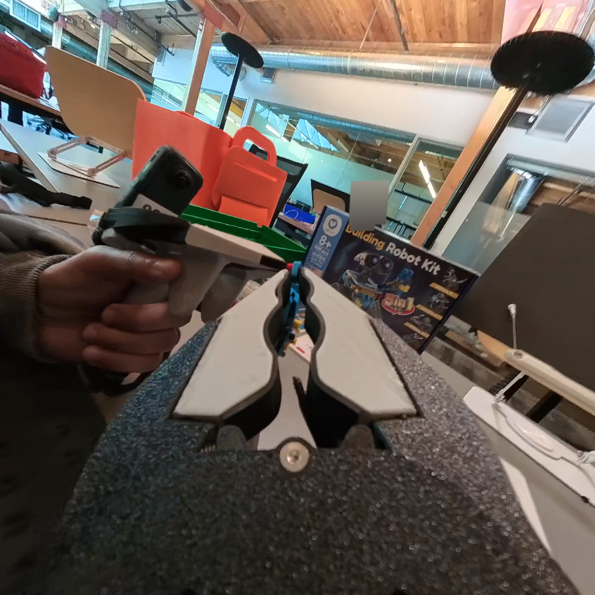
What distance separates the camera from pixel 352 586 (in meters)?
0.04

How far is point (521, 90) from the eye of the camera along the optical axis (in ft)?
4.03

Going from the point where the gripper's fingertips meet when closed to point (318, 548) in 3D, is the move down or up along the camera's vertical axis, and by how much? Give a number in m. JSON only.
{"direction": "down", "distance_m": 0.056}

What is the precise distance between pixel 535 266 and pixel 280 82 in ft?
19.59

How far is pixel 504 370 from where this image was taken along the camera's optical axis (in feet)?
10.51

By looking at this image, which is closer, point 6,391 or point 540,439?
point 6,391

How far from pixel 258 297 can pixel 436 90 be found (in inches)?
182.86

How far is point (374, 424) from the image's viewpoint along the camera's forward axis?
2.43 inches

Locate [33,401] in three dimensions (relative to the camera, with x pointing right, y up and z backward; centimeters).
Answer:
(-17.3, -6.8, -16.4)

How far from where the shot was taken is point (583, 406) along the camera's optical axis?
1.190 ft

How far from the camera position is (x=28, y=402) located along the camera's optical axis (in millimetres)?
162

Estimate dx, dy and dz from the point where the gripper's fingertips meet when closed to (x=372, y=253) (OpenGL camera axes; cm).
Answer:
(15.3, 7.6, -35.8)

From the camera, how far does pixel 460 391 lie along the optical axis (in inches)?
20.87

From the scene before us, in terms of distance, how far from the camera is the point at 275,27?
443.4cm

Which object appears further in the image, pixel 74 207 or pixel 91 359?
pixel 74 207

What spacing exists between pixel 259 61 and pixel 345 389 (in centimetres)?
325.9

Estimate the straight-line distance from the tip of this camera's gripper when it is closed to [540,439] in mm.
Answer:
611

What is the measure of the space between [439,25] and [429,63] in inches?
41.68

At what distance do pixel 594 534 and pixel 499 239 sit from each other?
13.117 ft

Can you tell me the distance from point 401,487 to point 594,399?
0.51m

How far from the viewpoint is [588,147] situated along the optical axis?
2.67 m

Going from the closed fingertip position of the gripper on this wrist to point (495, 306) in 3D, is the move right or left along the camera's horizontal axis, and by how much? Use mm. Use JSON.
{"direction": "right", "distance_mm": 369}

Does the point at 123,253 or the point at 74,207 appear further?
the point at 74,207

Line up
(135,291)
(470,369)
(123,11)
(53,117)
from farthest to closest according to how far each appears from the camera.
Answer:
(123,11) → (470,369) → (53,117) → (135,291)

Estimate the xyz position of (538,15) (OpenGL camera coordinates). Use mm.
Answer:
(1840, 2160, -1909)

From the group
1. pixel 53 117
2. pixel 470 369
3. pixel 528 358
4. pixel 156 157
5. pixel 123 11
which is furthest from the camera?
pixel 123 11

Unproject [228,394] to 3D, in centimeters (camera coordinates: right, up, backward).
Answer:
(-1.9, -2.7, -6.8)
